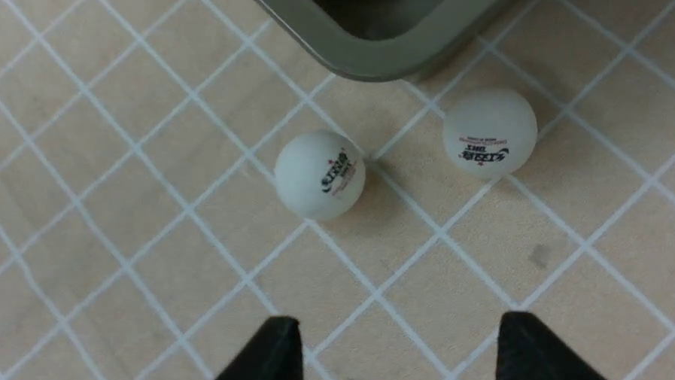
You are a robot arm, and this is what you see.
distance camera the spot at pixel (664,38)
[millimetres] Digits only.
303
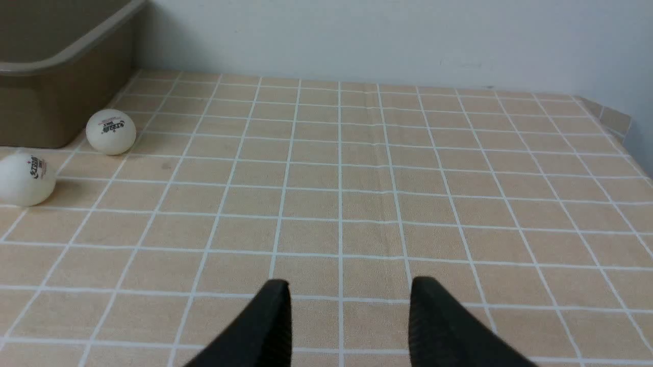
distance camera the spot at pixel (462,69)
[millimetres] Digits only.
568
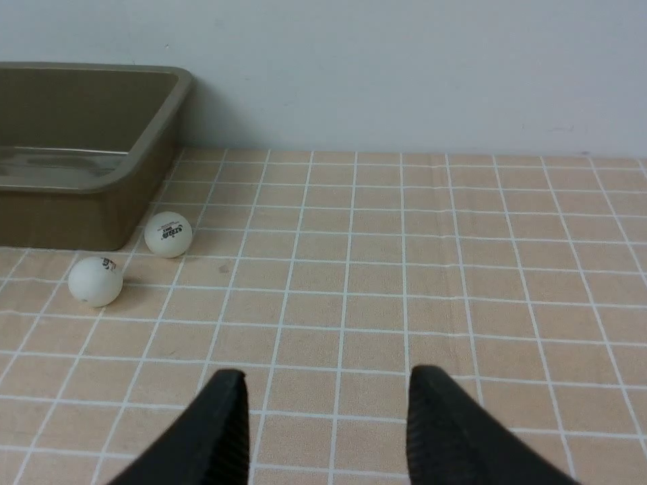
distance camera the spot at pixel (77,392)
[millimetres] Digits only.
421
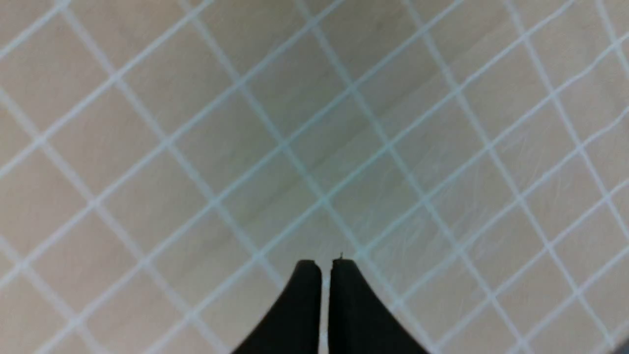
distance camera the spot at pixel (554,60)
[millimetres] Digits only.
265
